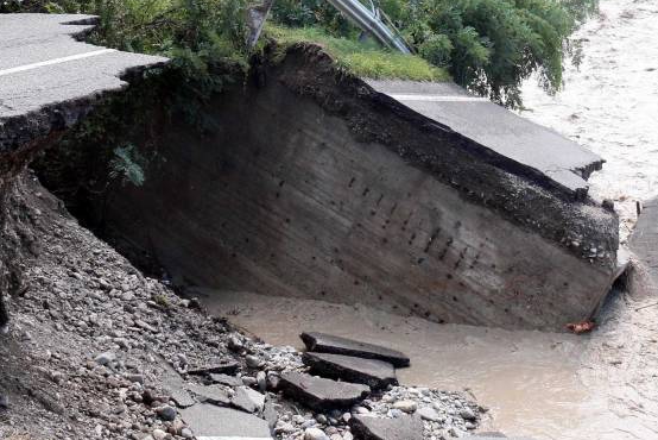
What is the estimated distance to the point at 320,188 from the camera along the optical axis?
38.8ft

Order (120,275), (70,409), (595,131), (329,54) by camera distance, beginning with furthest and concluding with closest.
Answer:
(595,131) > (329,54) > (120,275) > (70,409)

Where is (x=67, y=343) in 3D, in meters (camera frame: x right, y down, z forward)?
(-1.90, 0.89, 8.09)

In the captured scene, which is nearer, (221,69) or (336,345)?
(336,345)

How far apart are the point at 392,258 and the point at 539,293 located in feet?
5.18

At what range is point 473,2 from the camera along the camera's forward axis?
13.9 meters

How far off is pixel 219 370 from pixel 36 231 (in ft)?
7.00

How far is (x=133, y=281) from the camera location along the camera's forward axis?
390 inches

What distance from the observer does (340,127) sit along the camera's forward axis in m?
11.7

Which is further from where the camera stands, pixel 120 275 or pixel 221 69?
pixel 221 69

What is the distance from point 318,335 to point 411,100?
9.56 ft

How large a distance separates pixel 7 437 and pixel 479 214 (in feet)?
24.5

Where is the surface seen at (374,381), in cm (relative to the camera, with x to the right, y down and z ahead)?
(40, 137, 940)

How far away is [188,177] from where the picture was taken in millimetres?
12534

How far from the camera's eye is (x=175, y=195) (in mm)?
12603

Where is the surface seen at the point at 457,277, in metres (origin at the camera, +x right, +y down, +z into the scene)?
(1.34, 0.59, 11.26)

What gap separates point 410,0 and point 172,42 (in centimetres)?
339

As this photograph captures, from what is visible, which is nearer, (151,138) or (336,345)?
(336,345)

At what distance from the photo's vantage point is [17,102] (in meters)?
6.76

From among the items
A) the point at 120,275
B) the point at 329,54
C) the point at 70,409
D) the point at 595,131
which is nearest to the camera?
the point at 70,409

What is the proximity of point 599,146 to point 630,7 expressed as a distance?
14768 millimetres

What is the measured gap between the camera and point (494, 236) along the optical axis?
437 inches

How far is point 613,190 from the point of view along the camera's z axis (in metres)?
15.8
